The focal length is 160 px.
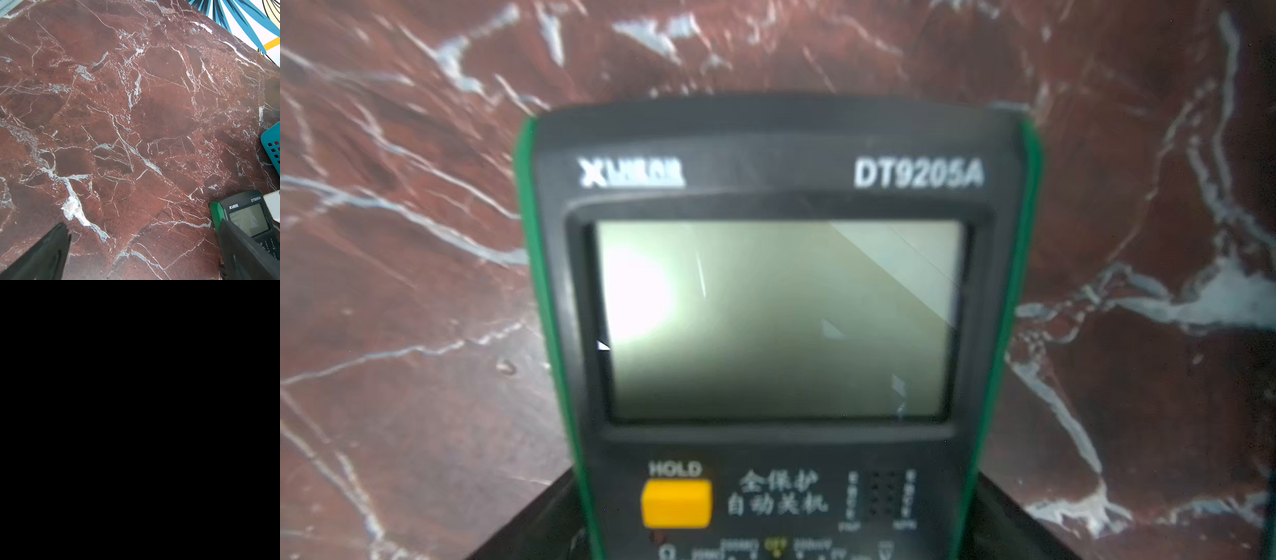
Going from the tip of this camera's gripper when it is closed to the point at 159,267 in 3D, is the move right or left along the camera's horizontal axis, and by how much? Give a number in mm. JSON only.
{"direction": "right", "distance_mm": 22}

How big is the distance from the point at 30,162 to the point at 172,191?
0.618 feet

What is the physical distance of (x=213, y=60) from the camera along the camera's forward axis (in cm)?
32.7

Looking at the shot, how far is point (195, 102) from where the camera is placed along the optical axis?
0.284 m

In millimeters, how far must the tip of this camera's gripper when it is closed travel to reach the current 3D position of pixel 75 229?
130

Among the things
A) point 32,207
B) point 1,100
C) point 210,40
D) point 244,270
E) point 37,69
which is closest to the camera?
point 244,270

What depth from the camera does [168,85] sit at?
0.917ft

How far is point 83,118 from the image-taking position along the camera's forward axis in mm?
226

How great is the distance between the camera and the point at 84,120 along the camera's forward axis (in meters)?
0.225

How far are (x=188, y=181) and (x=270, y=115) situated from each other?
24.7cm

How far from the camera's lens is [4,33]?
0.764ft

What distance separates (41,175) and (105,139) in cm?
8.7

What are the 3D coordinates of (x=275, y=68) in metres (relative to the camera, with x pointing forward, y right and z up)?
(0.376, 0.336, 0.165)

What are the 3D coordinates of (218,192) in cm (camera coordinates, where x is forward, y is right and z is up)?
(24.5, 12.4, -7.8)

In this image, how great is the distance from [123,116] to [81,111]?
6.0 cm

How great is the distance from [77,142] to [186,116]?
17.9 cm

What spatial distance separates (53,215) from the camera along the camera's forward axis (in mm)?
186

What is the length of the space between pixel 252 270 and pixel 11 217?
0.221 metres

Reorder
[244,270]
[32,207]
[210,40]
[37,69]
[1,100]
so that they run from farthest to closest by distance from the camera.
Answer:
[210,40], [37,69], [1,100], [32,207], [244,270]

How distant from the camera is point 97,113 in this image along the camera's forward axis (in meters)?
0.233

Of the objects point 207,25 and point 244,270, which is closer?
point 244,270

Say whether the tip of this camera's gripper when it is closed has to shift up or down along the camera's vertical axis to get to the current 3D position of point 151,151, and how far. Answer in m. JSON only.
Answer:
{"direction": "up", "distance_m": 0.035}

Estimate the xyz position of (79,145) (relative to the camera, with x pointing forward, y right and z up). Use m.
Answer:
(0.215, -0.081, -0.007)

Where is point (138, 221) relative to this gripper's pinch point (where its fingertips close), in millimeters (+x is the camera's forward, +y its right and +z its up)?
(111, -5, -50)

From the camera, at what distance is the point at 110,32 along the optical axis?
0.281 m

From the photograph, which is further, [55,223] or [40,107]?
[40,107]

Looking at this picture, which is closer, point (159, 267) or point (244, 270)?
point (244, 270)
